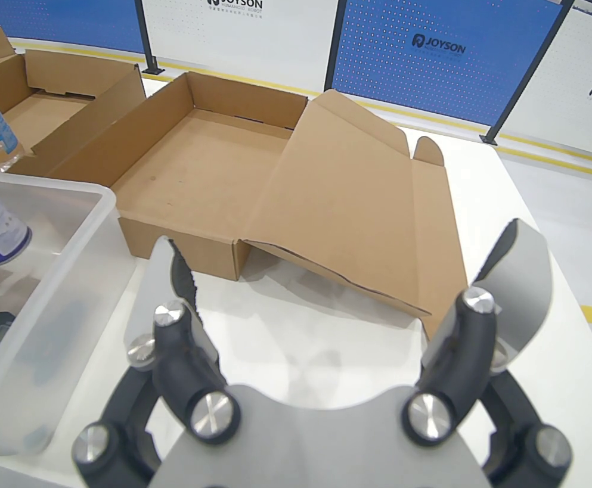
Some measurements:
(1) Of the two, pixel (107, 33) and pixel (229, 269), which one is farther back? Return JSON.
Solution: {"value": "pixel (107, 33)"}
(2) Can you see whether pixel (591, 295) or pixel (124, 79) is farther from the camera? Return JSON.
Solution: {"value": "pixel (591, 295)"}
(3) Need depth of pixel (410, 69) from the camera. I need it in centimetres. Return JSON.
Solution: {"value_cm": 202.9}
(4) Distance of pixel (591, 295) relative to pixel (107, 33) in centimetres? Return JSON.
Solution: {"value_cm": 384.7}
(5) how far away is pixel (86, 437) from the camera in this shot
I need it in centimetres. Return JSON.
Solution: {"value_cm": 6.8}
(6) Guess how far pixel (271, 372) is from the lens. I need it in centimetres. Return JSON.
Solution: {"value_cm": 26.4}
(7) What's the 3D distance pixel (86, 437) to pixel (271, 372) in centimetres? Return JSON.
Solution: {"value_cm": 20.9}
